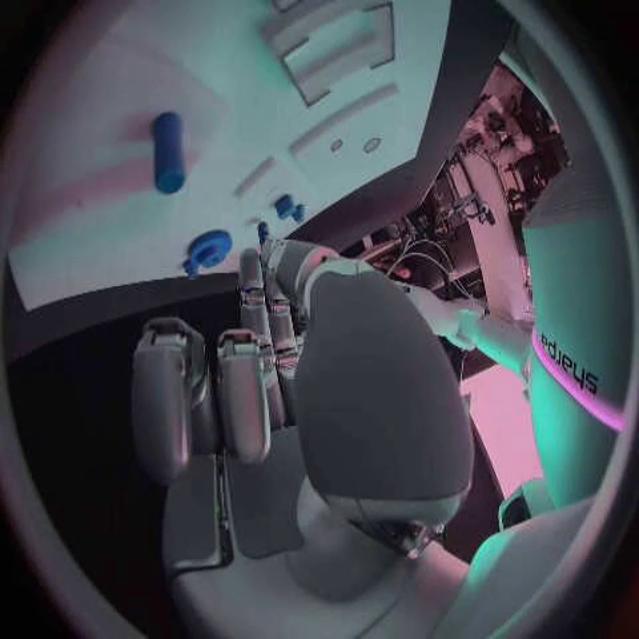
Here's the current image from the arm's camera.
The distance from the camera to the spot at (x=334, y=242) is 21.7 inches.
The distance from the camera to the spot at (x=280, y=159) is 5.7 inches.
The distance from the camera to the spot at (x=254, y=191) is 6.6 inches.
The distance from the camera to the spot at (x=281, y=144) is 5.1 inches.
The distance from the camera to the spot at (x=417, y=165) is 10.2 inches.
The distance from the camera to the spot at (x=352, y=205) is 13.1 inches.
